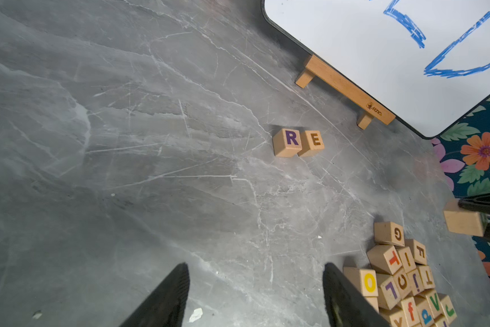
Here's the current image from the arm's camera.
**Question:** Tool tip moves 8.5 inches along its heading. Still short of the wooden easel seen at (318, 68) afterwards?
**Answer:** yes

**Question:** Determine whether the wooden easel seen at (318, 68) is positioned to the right of the gripper in the frame.
**Answer:** yes

**Question:** In the wrist-mounted camera's picture, how far above or below the tool's aim does the wooden easel seen at (318, 68) appear?
**Answer:** 3.1 inches up

